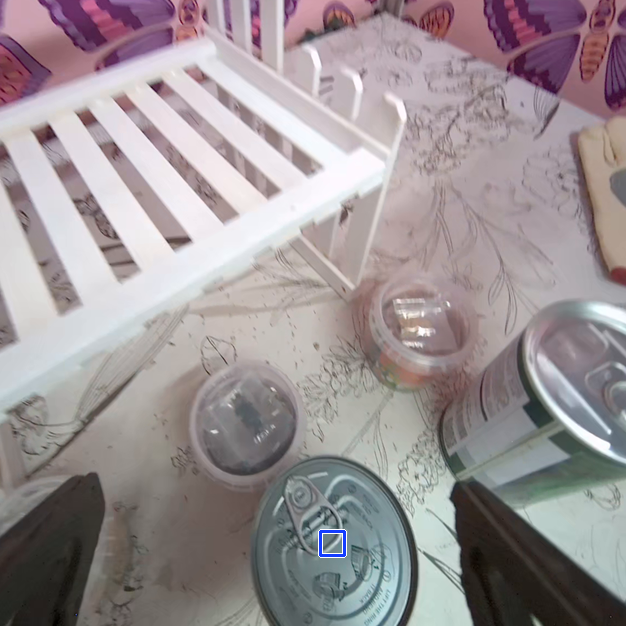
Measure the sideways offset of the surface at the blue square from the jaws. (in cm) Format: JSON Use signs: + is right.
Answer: {"right_cm": 2.5}
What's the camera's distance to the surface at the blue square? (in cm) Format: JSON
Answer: {"answer_cm": 16.5}
